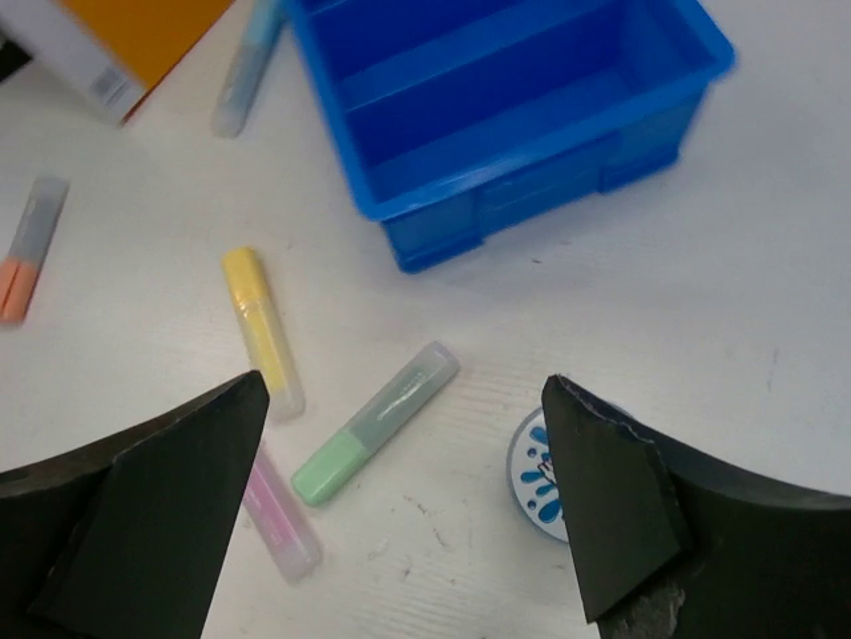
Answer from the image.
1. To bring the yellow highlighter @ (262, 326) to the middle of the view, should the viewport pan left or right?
Left.
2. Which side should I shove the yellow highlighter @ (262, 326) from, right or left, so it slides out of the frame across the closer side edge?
Right.
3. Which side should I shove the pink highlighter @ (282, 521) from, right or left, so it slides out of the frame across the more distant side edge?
Left.
